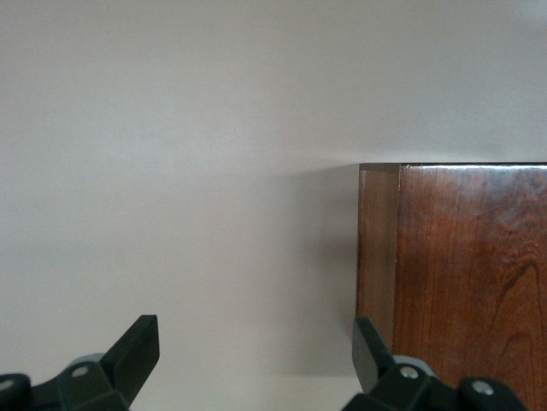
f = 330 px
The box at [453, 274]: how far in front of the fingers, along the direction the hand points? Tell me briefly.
About 22.2cm along the axis.

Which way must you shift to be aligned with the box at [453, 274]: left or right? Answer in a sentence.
I'm going with right.

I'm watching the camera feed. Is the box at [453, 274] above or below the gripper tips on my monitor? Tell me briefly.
In the photo, the box at [453, 274] is above the gripper tips.

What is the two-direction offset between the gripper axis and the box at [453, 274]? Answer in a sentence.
You'd move 21.9cm to the right and 3.4cm down.

